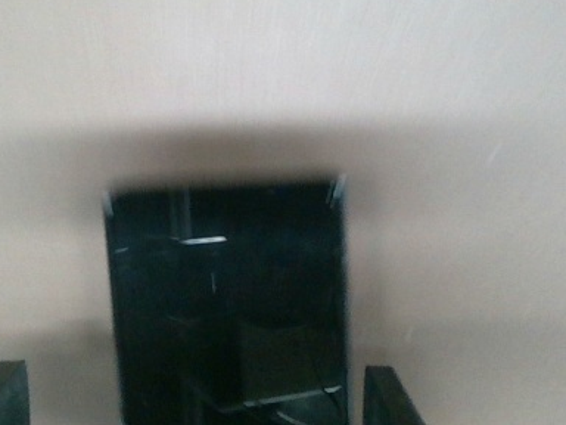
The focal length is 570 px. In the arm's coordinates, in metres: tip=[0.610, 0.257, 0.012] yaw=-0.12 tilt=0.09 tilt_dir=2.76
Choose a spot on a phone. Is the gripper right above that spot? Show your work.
Phone: at (230, 282)
Going straight down, the gripper lands at: (202, 378)
Gap right in the picture ≈ 0.009 m
Gap up in the picture ≈ 0.028 m
Picture right, in the arm's axes = (cos(yaw), sin(yaw)) = (cos(-0.12), sin(-0.12)) = (0.993, -0.120)
Picture up, in the arm's axes = (-sin(yaw), cos(yaw)) = (0.120, 0.993)
Move = gap right * picture right + gap up * picture up = 0.009 * (0.993, -0.120) + 0.028 * (0.120, 0.993) = (0.012, 0.027) m
Goal = tip + move = (0.610, 0.257) + (0.012, 0.027) = (0.622, 0.284) m
Length of the move = sqrt(0.012^2 + 0.027^2) = 0.030 m
Lined up (within 0.02 m)? 0.030 >= 0.02, so no
